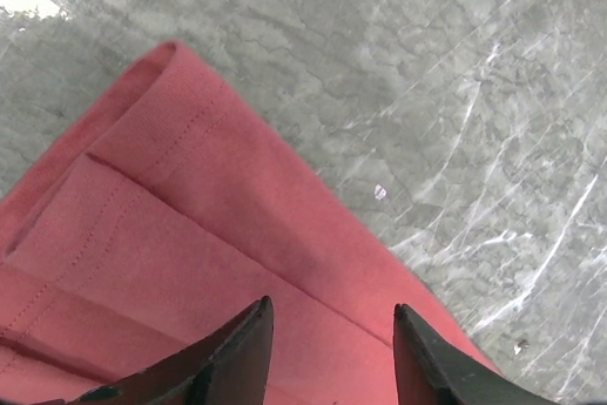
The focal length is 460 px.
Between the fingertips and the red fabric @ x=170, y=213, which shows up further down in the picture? the fingertips
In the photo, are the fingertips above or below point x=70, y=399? above
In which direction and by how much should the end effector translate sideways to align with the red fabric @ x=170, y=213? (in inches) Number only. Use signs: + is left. 2.2
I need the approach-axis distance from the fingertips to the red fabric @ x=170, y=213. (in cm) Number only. 3.1
